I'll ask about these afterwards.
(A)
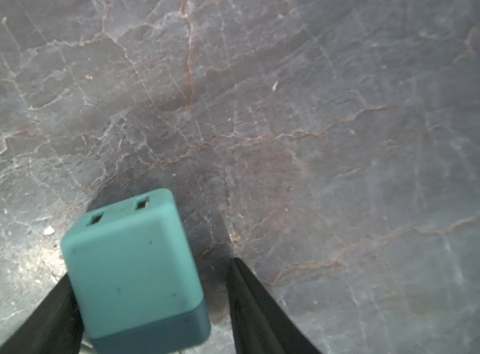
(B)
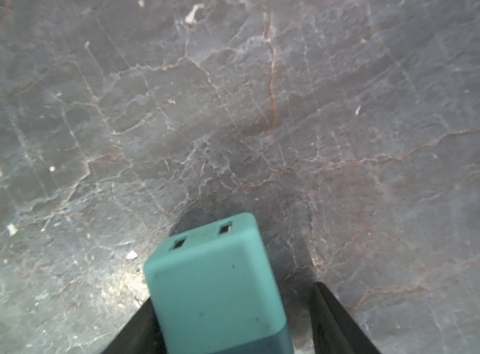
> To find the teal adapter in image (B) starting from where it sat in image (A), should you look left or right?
right
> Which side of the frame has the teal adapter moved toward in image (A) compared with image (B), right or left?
left
